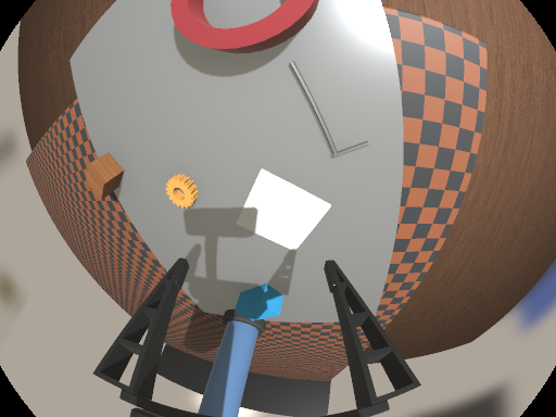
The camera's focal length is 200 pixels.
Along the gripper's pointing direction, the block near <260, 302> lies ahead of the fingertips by 5 cm.
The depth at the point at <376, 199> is 17 cm.
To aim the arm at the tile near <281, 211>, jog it 2 cm right and 1 cm up.
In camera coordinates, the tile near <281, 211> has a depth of 19 cm.
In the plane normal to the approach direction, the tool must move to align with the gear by 9 cm left and 2 cm up.
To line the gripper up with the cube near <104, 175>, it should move 19 cm left and 5 cm up.
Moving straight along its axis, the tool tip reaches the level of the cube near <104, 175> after 8 cm.
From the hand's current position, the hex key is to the right.
